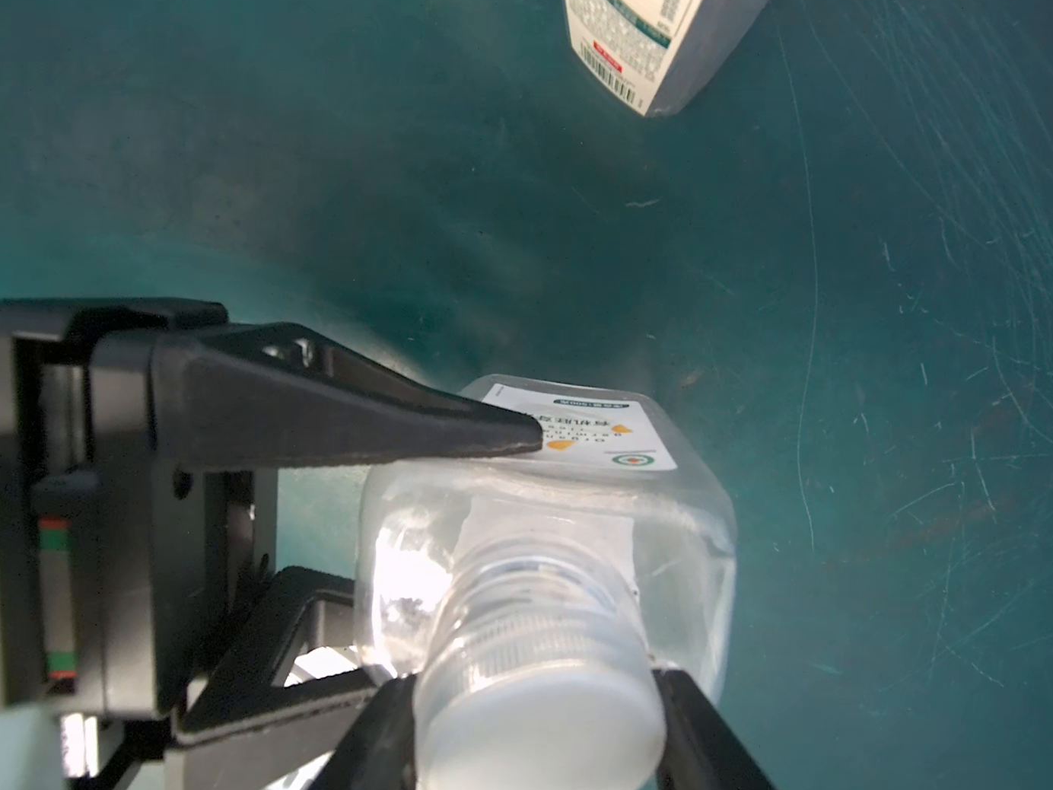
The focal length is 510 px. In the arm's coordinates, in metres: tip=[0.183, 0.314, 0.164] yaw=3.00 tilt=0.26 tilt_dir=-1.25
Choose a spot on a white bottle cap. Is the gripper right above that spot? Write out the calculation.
White bottle cap: at (540, 716)
Going straight down, the gripper lands at: (527, 707)
Error right in the picture ~ 0.004 m
Error up in the picture ~ 0.012 m
Picture right, in the arm's axes = (cos(yaw), sin(yaw)) = (cos(3.00), sin(3.00)) = (-0.990, 0.141)
Picture up, in the arm's axes = (-sin(yaw), cos(yaw)) = (-0.141, -0.990)
Move = error right * picture right + error up * picture up = 0.004 * (-0.990, 0.141) + 0.012 * (-0.141, -0.990) = (-0.006, -0.011) m
New position = tip + move = (0.183, 0.314) + (-0.006, -0.011) = (0.177, 0.303) m
Distance to move = sqrt((-0.006)**2 + (-0.011)**2) = 0.013 m
Lined up (within 0.02 m)? 0.013 < 0.02, so yes
